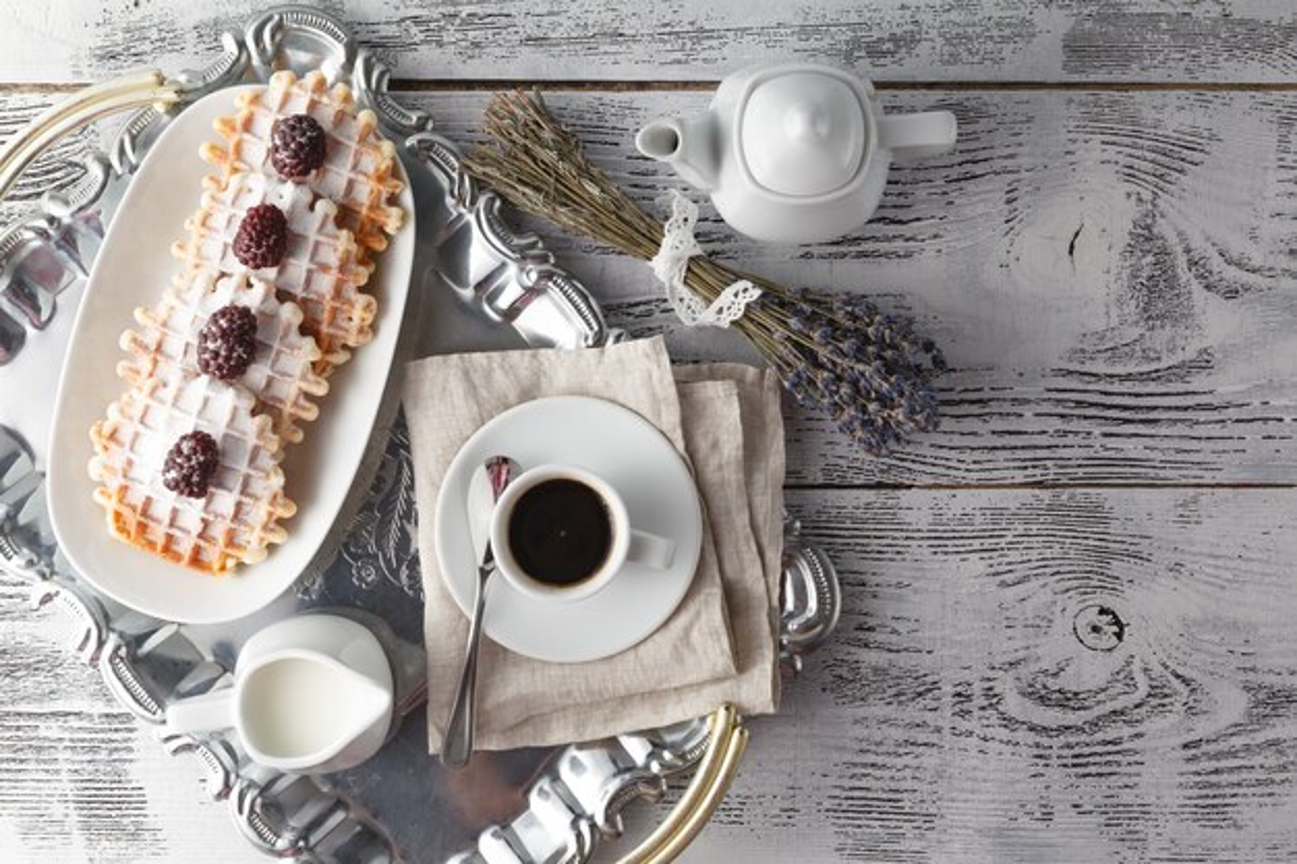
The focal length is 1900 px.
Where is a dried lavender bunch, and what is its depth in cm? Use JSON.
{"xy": [780, 322], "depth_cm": 90.7}
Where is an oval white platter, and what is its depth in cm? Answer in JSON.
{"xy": [98, 388], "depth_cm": 90.6}
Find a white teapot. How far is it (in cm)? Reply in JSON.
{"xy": [794, 152], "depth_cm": 84.5}
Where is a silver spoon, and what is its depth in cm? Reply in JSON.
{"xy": [467, 688], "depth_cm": 88.3}
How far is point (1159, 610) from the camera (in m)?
0.95
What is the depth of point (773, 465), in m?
0.92
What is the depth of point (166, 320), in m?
0.89
